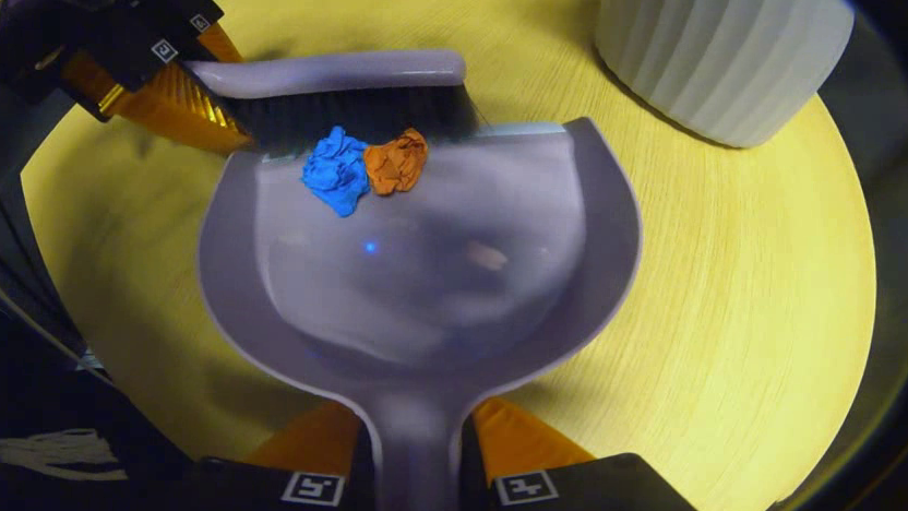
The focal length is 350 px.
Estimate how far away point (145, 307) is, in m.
0.172
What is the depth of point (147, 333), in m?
0.164
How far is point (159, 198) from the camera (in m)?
0.209
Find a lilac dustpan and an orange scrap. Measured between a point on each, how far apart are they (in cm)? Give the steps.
Lilac dustpan: pixel (420, 271), depth ≈ 15.6 cm
Orange scrap: pixel (396, 159), depth ≈ 16.7 cm
Offset across the image ≈ 6.1 cm
Depth offset = 16.7 − 15.6 = 1.1 cm
Total distance = √(offset across the image² + depth offset²) = √(6.1² + 1.1²) = 6.2 cm
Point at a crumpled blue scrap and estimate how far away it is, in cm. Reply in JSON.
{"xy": [335, 169], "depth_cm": 16.5}
